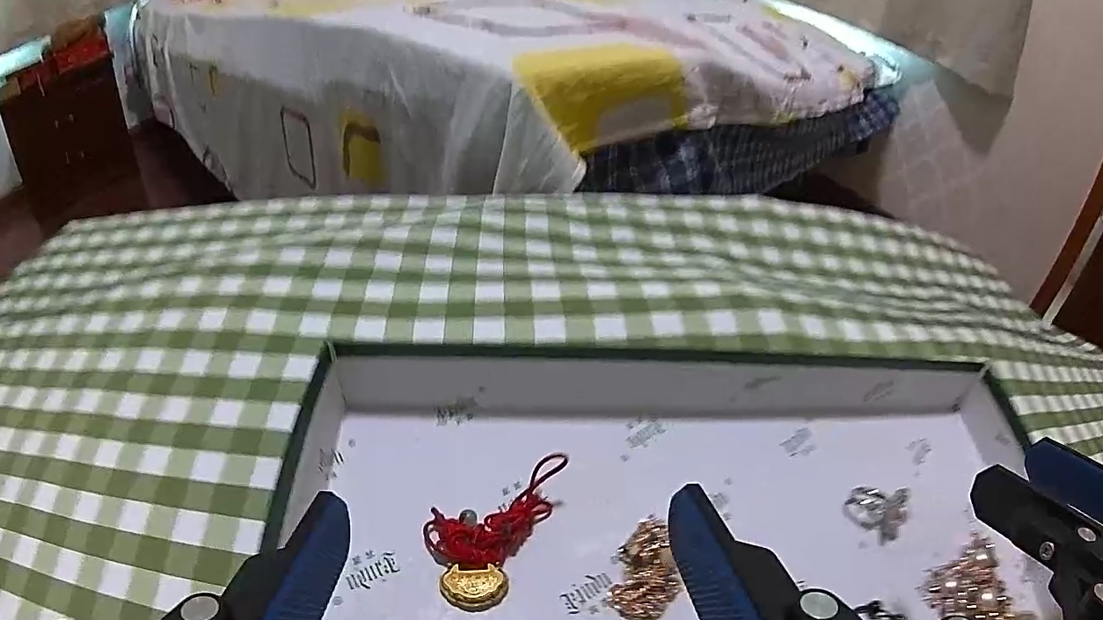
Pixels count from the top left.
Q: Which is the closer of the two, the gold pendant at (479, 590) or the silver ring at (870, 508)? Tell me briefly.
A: It looks like the gold pendant is nearer.
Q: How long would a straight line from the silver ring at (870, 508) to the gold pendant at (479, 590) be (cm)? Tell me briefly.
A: It's about 16.8 centimetres.
